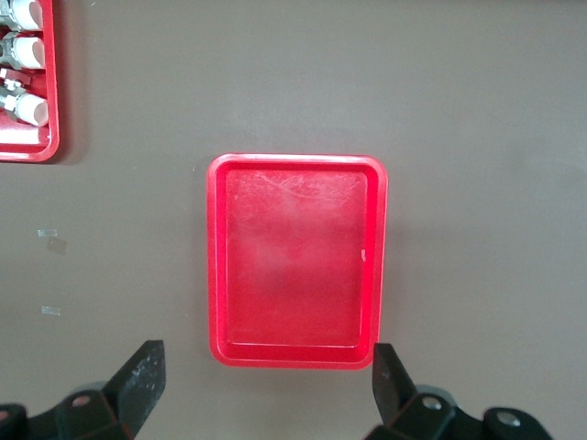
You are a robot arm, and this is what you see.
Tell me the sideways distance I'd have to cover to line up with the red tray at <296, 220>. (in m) 0.016 m to the right.
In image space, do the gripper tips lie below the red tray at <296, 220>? Yes.
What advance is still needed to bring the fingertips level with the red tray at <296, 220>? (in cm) 39.8 cm.
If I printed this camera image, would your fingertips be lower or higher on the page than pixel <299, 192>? Lower.
